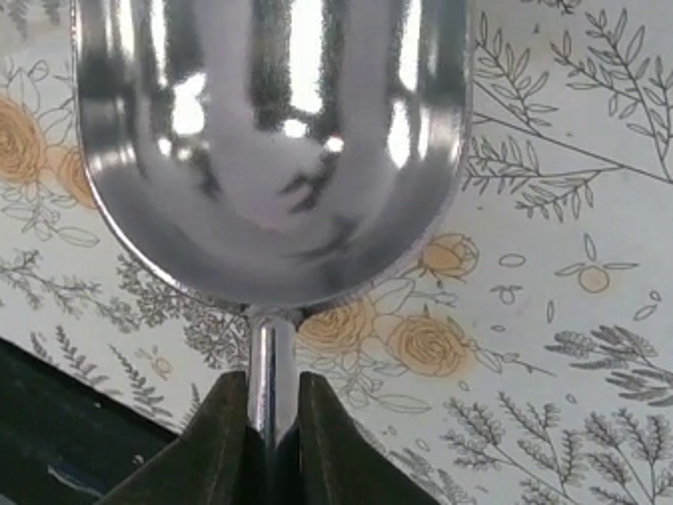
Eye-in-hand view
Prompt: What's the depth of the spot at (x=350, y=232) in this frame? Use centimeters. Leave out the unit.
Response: 11.4

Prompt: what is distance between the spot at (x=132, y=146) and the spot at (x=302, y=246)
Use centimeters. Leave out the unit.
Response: 2.8

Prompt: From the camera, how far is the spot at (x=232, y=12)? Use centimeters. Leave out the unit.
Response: 10.4

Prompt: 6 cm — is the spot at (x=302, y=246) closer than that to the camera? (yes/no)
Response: no

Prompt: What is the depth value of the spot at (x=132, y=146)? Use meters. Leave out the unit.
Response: 0.111

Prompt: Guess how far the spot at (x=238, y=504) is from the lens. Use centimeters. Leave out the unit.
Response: 8.7

